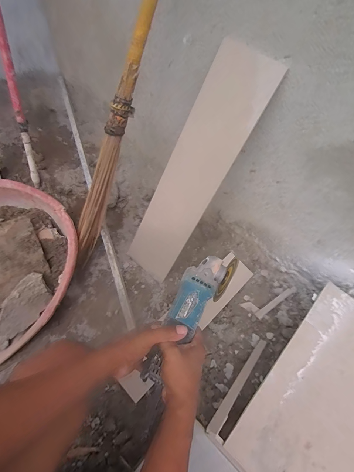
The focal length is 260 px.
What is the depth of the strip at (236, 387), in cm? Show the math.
Endpoints: (260, 340), (215, 438)
Real span ≈ 23.7 cm
Apparent span = √((260 − 215)² + (438 − 340)²) = 108 px
Depth = focal length × real span ÷ apparent span = 260 × 23.7 ÷ 108 = 57.1 cm
